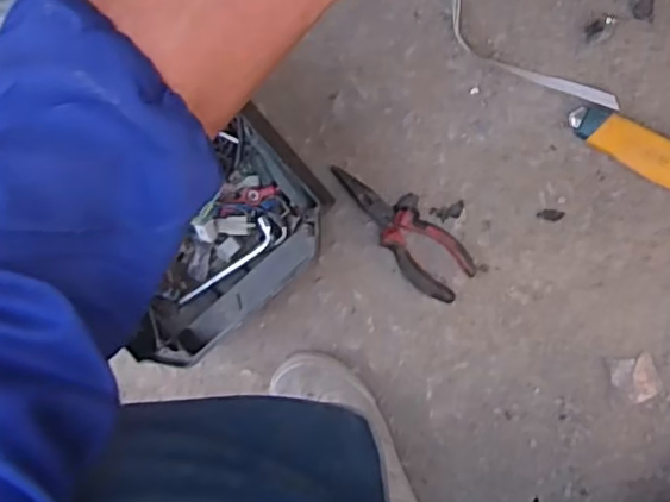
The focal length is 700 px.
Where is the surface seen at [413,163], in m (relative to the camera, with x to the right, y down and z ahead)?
(0.074, -0.081, 0.635)

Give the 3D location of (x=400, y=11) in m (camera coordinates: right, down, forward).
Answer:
(0.061, -0.217, 0.623)

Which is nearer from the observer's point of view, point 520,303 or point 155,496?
point 155,496

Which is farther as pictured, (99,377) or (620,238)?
(620,238)

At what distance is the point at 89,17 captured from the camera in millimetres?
258

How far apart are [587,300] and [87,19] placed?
499 millimetres

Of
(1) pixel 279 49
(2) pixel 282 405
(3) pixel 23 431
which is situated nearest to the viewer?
(3) pixel 23 431

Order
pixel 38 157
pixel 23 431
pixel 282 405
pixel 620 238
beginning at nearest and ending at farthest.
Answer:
pixel 23 431 → pixel 38 157 → pixel 282 405 → pixel 620 238

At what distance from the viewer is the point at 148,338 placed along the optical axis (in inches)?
24.44

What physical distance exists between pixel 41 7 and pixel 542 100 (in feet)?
1.497

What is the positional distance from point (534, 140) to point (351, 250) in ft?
0.645

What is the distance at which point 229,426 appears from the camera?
16.49 inches

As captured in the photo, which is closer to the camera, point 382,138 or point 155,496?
point 155,496

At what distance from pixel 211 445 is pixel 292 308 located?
1.012 ft

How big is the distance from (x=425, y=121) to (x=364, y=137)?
58 millimetres

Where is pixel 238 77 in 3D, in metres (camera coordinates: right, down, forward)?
(-0.039, -0.072, 0.296)

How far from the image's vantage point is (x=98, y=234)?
284 mm

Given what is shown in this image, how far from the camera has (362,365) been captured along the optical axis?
659 millimetres

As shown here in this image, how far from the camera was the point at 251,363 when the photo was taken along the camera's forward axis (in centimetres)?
68.7

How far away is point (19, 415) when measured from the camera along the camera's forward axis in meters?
0.222

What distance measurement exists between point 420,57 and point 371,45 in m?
0.046

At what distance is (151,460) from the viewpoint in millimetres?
306

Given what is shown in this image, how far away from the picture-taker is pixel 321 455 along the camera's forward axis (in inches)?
19.71
